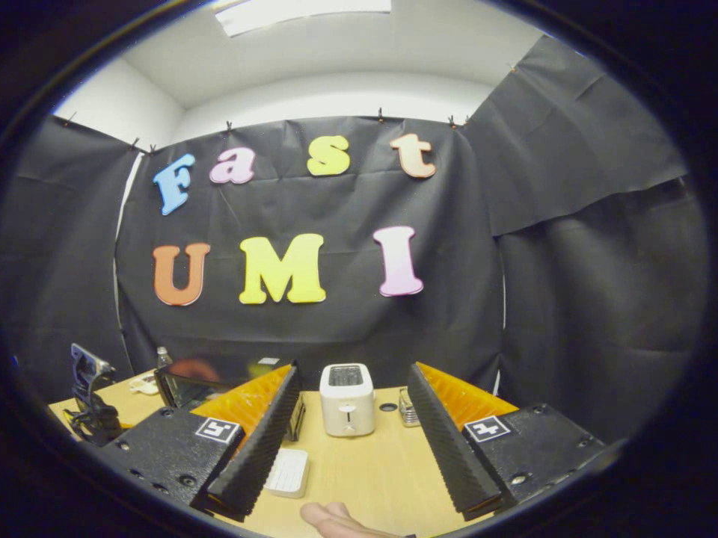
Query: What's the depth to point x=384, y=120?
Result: Looks like 100.6 cm.
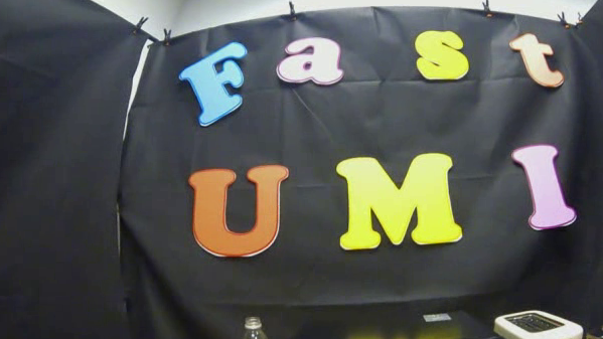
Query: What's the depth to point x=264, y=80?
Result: Looks like 104.9 cm.
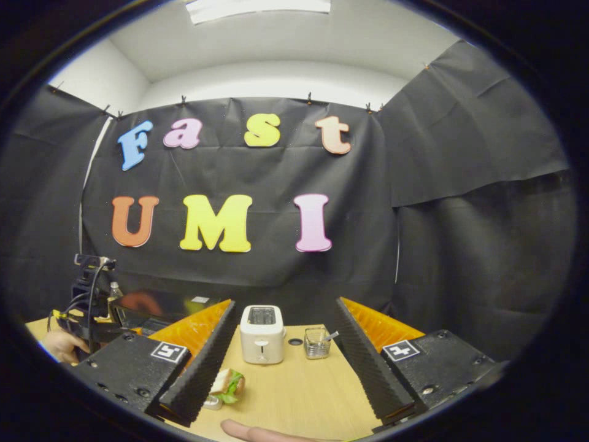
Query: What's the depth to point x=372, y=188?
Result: Looks like 97.3 cm.
